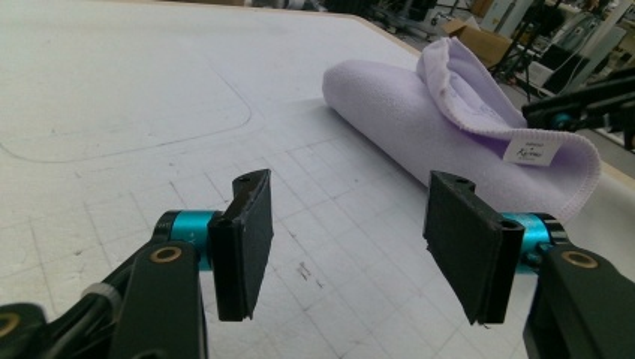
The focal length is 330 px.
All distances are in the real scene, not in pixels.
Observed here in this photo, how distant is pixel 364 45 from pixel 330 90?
0.233 m

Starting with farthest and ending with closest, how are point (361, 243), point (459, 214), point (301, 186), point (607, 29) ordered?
1. point (607, 29)
2. point (301, 186)
3. point (361, 243)
4. point (459, 214)

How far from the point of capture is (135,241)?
143mm

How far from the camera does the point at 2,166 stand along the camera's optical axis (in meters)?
0.152

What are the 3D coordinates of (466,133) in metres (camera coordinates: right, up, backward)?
(0.095, 0.029, -0.207)

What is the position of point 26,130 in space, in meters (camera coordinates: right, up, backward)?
(-0.155, 0.026, -0.172)

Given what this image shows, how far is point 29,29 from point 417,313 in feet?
1.089

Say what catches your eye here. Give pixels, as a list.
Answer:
- small white label (533, 150)

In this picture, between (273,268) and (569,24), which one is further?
(569,24)

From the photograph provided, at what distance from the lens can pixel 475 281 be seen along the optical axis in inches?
2.93

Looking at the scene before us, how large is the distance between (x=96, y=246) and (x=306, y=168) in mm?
121

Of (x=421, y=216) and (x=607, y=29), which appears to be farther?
(x=607, y=29)

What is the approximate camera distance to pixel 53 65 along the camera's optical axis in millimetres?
220

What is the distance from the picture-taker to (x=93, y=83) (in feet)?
0.715

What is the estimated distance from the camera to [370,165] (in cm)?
23.8

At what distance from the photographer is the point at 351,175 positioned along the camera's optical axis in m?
0.223

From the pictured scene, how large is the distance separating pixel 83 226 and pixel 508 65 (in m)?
3.082

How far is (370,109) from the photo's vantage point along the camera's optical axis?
0.780ft
